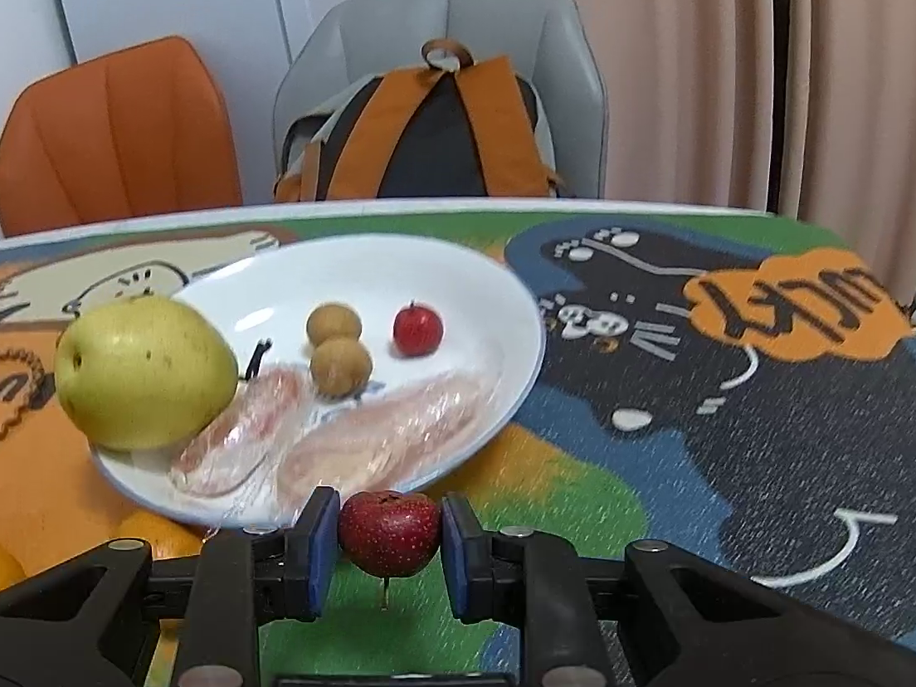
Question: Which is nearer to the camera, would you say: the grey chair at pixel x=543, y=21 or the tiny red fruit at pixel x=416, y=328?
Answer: tiny red fruit

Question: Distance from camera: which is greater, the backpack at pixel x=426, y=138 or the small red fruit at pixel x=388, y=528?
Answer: backpack

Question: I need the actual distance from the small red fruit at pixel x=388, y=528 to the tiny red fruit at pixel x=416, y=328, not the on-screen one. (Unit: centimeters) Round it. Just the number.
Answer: 18

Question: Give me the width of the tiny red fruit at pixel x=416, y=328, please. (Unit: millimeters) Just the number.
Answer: 25

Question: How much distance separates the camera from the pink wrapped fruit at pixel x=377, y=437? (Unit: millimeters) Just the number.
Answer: 215

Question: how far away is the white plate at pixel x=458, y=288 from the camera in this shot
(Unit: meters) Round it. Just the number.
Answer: 0.31

